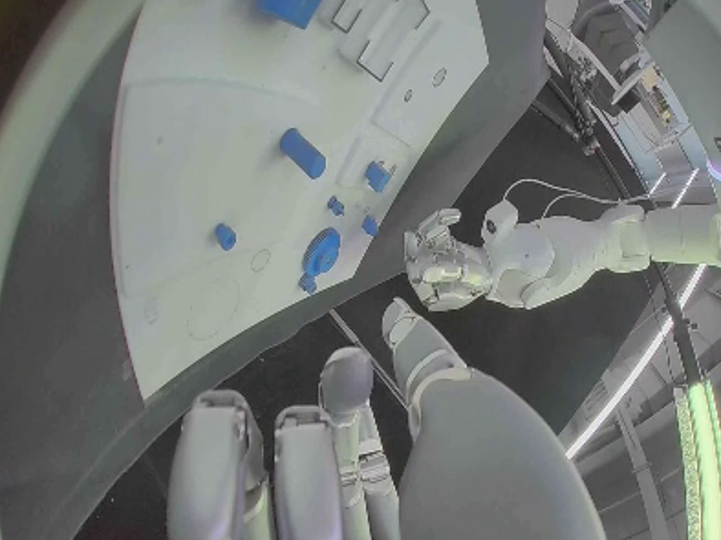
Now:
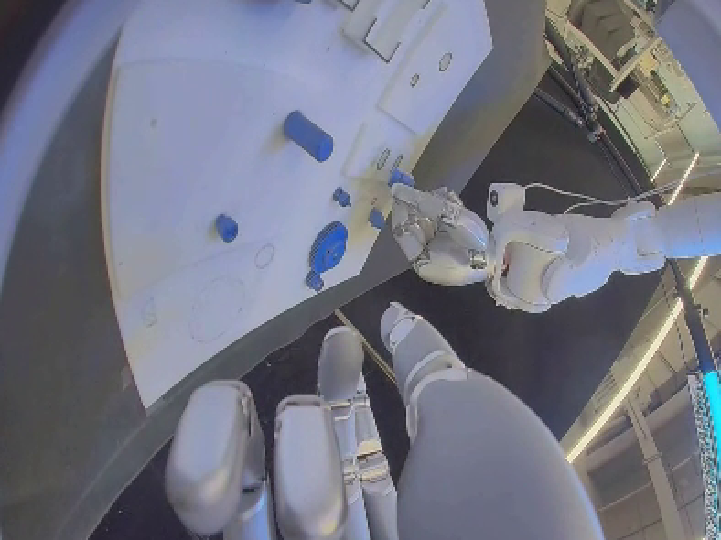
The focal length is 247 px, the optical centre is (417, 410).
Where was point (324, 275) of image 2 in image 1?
[318, 278]
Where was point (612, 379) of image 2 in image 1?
[603, 388]
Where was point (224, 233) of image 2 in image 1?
[223, 241]
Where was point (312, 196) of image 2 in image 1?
[306, 207]
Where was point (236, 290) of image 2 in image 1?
[233, 291]
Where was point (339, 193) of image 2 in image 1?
[333, 201]
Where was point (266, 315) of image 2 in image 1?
[260, 315]
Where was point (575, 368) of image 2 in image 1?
[565, 376]
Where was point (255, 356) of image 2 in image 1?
[249, 352]
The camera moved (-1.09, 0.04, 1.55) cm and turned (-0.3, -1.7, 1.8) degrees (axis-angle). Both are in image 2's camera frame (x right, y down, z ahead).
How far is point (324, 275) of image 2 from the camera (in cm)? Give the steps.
Match in image 1: (318, 278)
Lens distortion: too large to triangulate
Depth ≈ 33.9 cm
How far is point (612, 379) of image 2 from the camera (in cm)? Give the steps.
Match in image 1: (603, 388)
Lens distortion: too large to triangulate
Depth ≈ 228.2 cm
